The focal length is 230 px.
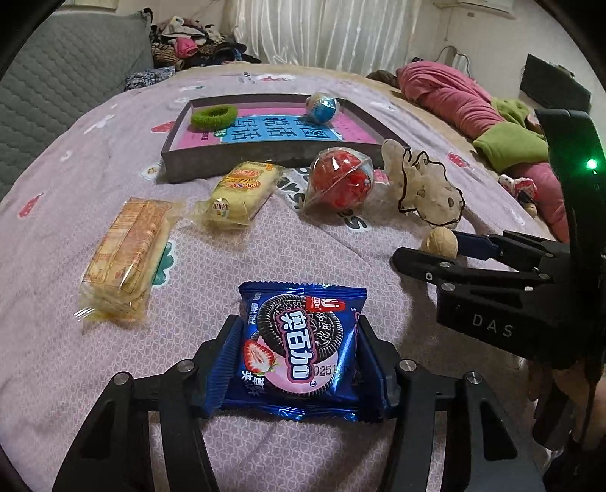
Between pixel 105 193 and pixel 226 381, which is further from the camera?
pixel 105 193

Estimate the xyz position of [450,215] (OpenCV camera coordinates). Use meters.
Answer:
(0.135, -0.039, 0.175)

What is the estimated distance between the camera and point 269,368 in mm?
86

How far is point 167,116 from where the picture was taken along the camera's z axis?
324mm

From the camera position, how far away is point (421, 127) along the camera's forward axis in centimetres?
44.8

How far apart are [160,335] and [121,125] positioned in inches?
17.68

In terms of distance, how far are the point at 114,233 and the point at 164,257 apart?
0.132 ft

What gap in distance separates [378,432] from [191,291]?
0.127 metres

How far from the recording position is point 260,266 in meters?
0.145

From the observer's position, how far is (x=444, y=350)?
0.370 feet

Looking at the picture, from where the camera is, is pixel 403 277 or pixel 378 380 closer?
pixel 378 380

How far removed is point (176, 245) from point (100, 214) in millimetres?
105

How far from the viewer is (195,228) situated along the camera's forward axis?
6.37 inches

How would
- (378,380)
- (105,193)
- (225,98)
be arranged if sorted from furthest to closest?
(225,98), (105,193), (378,380)

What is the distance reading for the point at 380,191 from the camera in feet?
0.721

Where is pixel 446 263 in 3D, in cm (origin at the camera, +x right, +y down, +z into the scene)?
(8.7, 0.2, 11.9)

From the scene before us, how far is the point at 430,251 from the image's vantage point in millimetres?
151

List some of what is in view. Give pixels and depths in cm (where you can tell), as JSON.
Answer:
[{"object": "green hair tie", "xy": [213, 115]}, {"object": "blue cookie packet", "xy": [303, 340], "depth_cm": 9.5}, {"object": "dark tray", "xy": [252, 152], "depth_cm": 21.8}, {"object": "blue ball", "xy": [320, 107], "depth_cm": 30.4}, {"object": "cracker packet", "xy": [128, 246], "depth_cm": 11.4}, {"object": "red capsule ball", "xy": [341, 181], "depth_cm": 15.8}]
